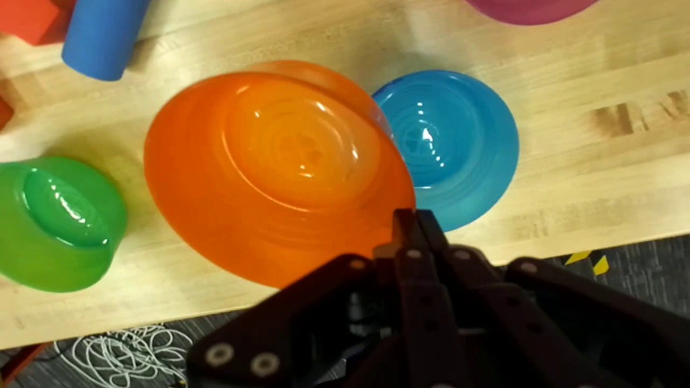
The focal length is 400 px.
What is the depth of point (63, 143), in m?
0.326
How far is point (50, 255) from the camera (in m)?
0.355
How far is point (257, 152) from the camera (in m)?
0.217
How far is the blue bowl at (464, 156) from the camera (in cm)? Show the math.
Real size ~ 11.3 cm
Edges: (428, 71), (486, 212)
Size in pixels = sqrt((486 - 428)**2 + (212 - 71)**2) = 152 px
Distance from the camera = focal length * real size / size in pixels = 400 * 11.3 / 152 = 29.7 cm
